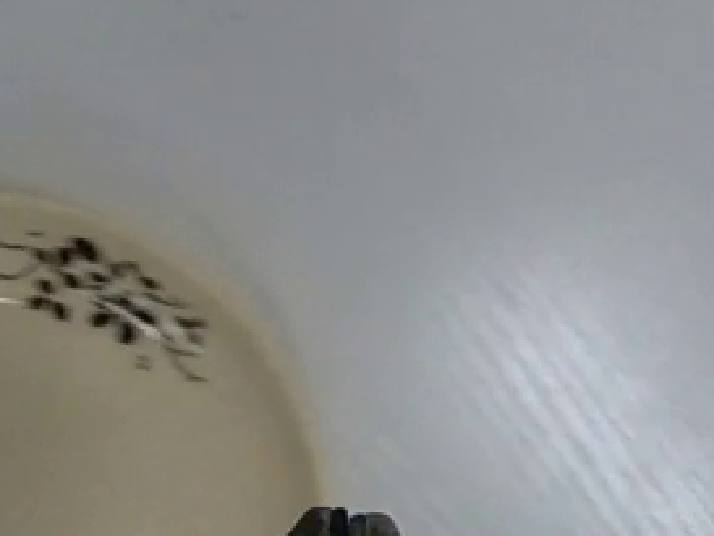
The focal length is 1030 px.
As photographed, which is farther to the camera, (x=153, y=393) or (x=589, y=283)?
(x=589, y=283)

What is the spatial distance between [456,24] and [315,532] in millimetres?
160

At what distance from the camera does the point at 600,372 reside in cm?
26.2

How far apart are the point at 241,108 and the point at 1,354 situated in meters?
0.08

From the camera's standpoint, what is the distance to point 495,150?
258mm

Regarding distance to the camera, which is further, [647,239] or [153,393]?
[647,239]

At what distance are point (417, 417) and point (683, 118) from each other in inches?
4.05

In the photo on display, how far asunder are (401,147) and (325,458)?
0.254 ft

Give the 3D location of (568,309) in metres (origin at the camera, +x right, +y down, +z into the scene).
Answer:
(0.054, 0.011, 0.261)

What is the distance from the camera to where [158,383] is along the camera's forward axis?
0.785 feet

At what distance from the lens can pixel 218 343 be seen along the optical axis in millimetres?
239

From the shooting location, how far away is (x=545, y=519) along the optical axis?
25.9cm

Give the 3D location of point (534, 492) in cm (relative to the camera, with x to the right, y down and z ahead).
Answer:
(4.6, 5.8, 25.8)

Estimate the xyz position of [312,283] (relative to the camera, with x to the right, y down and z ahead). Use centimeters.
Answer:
(-1.1, 0.4, 24.8)

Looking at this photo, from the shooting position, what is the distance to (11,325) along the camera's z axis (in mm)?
234

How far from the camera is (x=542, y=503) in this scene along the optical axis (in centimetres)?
25.9

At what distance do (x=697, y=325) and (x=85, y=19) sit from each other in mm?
168

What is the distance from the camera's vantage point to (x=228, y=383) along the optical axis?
0.790 ft

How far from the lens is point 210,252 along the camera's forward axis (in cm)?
24.4
